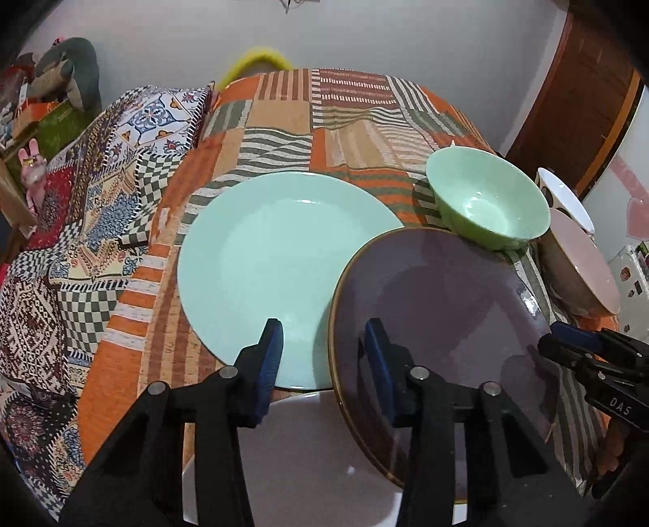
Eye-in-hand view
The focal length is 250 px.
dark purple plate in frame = Yes
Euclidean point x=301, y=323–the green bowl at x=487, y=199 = 250 millimetres
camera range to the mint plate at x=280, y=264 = 186 millimetres
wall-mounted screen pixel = Not in view
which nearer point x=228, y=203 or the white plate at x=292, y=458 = The white plate at x=292, y=458
